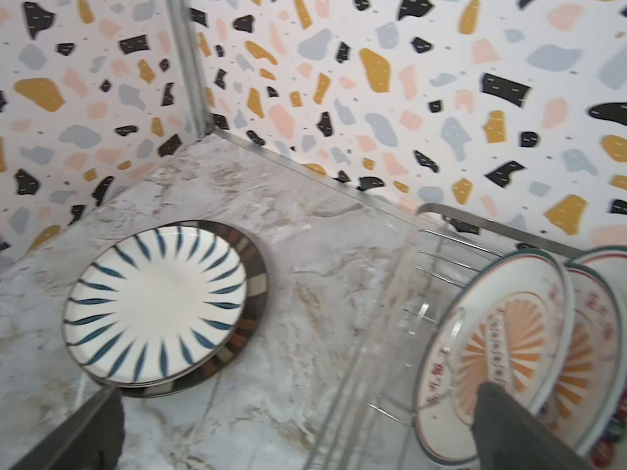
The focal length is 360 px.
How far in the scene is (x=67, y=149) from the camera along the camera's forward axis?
1.785ft

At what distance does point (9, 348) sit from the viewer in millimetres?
410

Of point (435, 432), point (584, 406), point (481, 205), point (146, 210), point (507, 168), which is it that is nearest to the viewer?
point (584, 406)

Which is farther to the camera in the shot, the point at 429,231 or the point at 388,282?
the point at 429,231

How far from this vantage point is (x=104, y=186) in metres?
0.62

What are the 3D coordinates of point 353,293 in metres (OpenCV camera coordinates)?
(0.049, 0.067, 0.464)

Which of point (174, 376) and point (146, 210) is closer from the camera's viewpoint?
point (174, 376)

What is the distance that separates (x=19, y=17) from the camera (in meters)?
0.43

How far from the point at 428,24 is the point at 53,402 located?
0.56m

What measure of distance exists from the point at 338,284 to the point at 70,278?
0.35m

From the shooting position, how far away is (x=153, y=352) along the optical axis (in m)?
0.38

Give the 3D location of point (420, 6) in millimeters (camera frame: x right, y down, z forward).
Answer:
(124, -249, 400)

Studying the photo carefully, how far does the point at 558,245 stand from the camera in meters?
0.49

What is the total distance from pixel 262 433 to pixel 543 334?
258mm

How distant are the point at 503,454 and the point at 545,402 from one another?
0.19 metres

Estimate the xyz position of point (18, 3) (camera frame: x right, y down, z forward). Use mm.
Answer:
(-379, -277, 421)

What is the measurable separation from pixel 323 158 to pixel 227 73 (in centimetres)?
23.0

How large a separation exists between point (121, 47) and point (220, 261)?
1.237 feet

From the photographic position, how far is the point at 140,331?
39.2 cm

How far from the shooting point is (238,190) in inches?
23.13

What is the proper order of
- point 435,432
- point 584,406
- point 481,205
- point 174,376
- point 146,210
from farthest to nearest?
point 146,210 → point 481,205 → point 174,376 → point 435,432 → point 584,406

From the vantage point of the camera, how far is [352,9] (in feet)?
1.45
